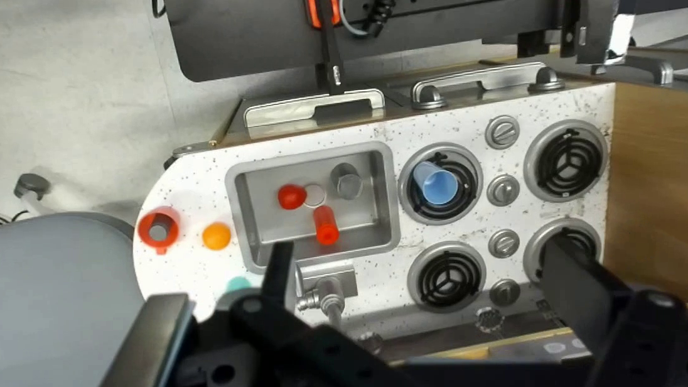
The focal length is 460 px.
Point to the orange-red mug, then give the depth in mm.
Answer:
(147, 237), 649 mm

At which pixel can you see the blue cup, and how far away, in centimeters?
[434,185], 61.8 centimeters

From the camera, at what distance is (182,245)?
0.704m

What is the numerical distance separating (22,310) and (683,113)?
3.442 feet

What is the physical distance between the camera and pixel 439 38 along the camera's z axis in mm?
496

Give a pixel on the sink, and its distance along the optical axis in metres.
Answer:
[388,191], 0.694 metres

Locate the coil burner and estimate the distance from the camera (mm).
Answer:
(467, 181), 698 mm

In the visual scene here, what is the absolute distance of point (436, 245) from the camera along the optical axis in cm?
73.3

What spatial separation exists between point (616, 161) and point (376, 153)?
0.368 meters

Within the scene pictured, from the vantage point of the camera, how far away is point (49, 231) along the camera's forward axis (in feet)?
2.532

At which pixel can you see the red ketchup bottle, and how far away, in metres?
(326, 225), 0.685 metres

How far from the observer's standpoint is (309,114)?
0.785 metres

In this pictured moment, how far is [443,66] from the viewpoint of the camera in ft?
3.922

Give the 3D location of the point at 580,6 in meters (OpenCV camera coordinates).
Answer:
(0.244, -0.192, 0.480)

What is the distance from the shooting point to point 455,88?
796 mm

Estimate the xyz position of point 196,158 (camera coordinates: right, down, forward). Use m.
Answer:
(-0.212, -0.051, 0.662)

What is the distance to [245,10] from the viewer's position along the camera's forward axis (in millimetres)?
469

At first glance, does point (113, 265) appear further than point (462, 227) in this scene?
Yes

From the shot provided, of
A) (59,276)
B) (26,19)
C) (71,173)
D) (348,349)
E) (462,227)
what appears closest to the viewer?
(348,349)

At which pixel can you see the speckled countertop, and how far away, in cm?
(193, 174), 66.9 cm

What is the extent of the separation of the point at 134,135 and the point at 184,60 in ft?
2.640

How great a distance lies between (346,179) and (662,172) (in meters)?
0.431
